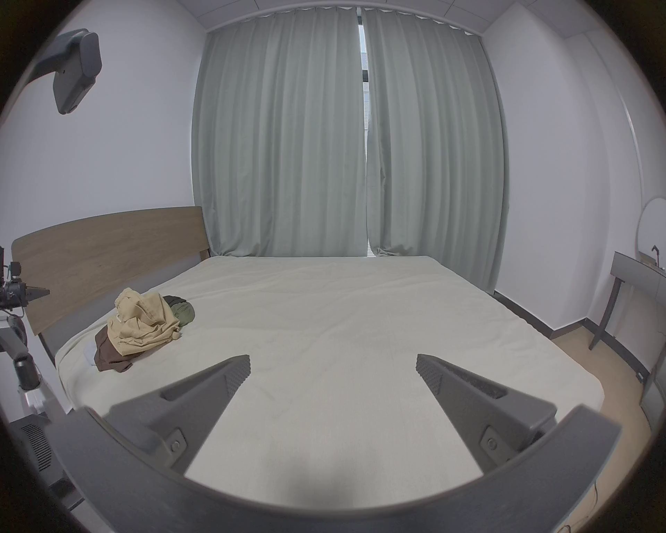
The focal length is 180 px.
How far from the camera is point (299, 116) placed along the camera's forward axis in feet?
3.736

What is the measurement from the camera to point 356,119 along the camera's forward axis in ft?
3.717

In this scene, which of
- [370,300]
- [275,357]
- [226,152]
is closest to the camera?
[275,357]

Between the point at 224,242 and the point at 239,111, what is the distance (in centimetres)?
113.7

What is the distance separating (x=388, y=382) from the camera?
36.3 centimetres

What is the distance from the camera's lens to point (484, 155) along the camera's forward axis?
43.28 inches

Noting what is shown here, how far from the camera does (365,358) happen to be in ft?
1.440

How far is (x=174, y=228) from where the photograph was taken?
1.065 metres

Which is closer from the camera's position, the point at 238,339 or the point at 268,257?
the point at 238,339

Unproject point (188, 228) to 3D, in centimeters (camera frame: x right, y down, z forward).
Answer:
(-117.9, -31.6, 120.4)

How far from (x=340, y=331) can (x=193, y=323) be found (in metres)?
0.557

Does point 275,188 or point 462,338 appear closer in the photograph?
point 462,338

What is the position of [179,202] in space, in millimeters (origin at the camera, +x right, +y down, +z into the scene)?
(-1272, -533, 1164)

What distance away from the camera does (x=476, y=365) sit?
36.4 centimetres

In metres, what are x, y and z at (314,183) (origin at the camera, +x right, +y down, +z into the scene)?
(-0.141, -0.650, 1.317)

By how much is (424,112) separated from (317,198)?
112.8 cm

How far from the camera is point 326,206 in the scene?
1.363 meters

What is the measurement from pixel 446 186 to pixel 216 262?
1.959 meters

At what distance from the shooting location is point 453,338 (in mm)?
480

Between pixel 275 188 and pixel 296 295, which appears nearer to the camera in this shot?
pixel 296 295

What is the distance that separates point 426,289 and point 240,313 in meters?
0.857

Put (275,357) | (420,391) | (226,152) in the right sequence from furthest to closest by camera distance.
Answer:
(226,152) > (275,357) > (420,391)

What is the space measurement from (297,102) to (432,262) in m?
1.646
